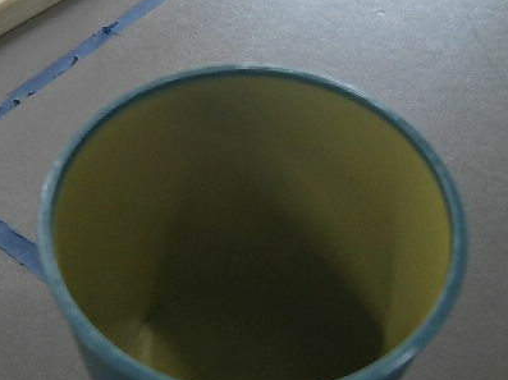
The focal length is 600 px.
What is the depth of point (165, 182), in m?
0.158
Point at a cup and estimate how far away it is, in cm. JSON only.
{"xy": [254, 230], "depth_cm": 17.8}
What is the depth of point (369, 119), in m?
0.138
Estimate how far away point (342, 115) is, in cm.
14.3
